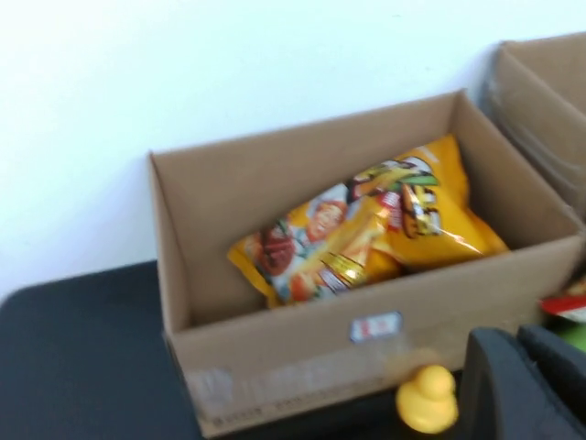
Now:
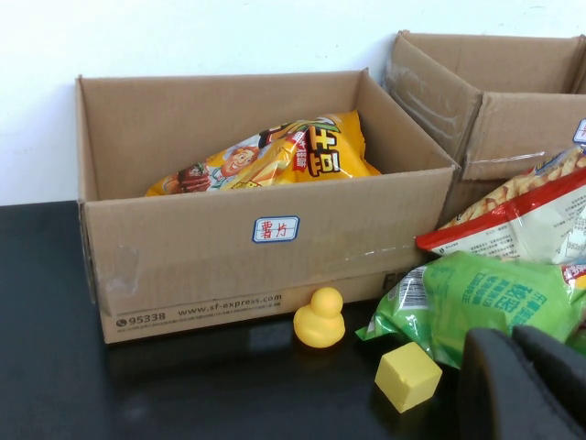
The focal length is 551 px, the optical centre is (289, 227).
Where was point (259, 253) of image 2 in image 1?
[357, 349]
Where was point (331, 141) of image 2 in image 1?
[429, 198]
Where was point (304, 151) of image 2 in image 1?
[398, 211]
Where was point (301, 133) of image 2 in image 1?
[394, 194]
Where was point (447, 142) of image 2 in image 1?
[571, 193]
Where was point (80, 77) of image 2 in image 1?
[151, 153]
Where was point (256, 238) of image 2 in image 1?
[354, 337]
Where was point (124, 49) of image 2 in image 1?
[194, 114]
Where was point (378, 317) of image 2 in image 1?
hidden
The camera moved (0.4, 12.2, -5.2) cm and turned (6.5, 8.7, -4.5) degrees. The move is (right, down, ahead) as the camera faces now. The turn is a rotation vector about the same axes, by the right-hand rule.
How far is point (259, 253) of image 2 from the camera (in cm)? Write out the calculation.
In image 1: (357, 349)
Lens distortion: small
Without the rotation = (357, 349) rotated by (-6.5, -8.7, 4.5) degrees = (261, 417)
Shift in y = 417 - 253 = 164 px
Pixels from centre = 417 - 227 = 190 px
Depth = (focal length × move down - pixels from centre × move ahead) / shift = (551 × 12.2 - 190 × (-5.2)) / 164 = (6722.2 - (-988)) / 164 = 7710.2 / 164 = 47.0 cm
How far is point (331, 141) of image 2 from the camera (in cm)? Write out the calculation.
In image 1: (429, 198)
Lens distortion: small
Without the rotation = (429, 198) rotated by (-6.5, -8.7, 4.5) degrees = (342, 268)
Shift in y = 268 - 141 = 127 px
Pixels from centre = 268 - 227 = 41 px
Depth = (focal length × move down - pixels from centre × move ahead) / shift = (551 × 12.2 - 41 × (-5.2)) / 127 = (6722.2 - (-213.2)) / 127 = 6935.4 / 127 = 54.6 cm
